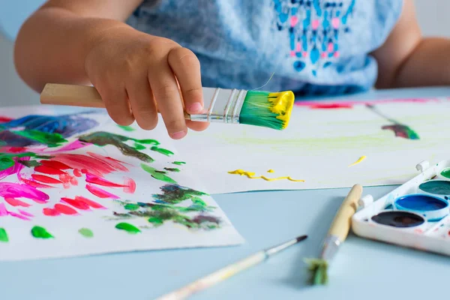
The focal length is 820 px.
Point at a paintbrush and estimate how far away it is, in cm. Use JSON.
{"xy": [211, 97], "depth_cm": 52.0}
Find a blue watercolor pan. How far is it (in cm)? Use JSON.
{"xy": [423, 205], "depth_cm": 46.0}
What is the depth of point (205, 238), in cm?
44.2
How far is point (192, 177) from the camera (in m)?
0.529
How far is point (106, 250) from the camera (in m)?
0.429
